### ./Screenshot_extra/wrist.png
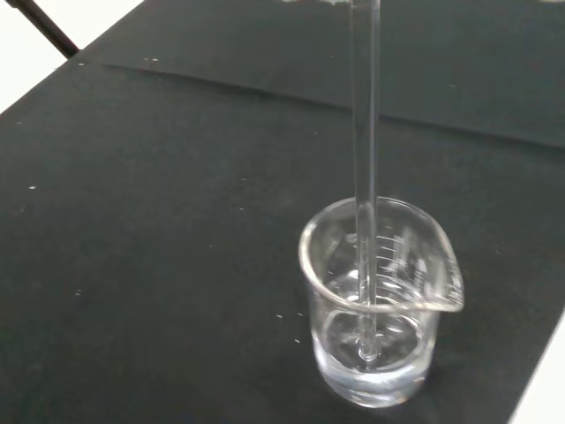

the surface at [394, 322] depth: 0.30 m
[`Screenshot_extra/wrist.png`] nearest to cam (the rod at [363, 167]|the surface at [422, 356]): the surface at [422, 356]
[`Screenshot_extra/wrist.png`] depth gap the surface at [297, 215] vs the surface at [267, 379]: 0.08 m
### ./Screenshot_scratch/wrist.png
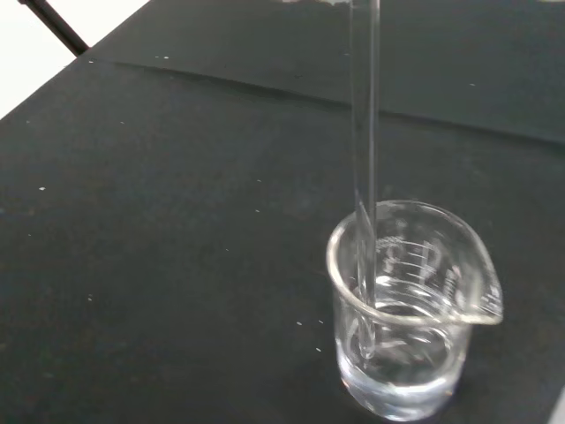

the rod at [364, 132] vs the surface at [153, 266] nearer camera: the surface at [153, 266]
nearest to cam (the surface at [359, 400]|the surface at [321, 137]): the surface at [359, 400]
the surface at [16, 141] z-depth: 0.48 m
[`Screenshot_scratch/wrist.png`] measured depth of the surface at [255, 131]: 0.46 m
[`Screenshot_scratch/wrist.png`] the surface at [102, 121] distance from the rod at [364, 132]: 0.23 m
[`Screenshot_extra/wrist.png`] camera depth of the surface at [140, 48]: 0.58 m
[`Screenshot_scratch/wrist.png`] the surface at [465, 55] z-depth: 0.50 m
